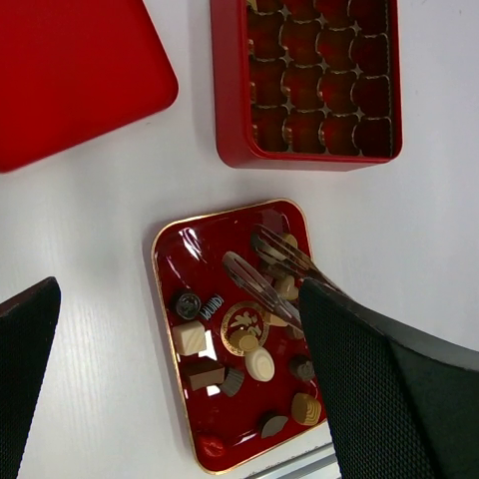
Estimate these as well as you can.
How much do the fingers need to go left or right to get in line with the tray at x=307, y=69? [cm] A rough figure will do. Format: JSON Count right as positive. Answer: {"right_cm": 12}
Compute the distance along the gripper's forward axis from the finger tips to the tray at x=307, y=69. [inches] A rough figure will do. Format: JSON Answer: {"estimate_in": 11}
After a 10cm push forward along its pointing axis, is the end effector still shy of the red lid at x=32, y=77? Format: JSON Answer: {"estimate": true}
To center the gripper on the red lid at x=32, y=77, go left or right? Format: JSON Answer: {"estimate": "left"}
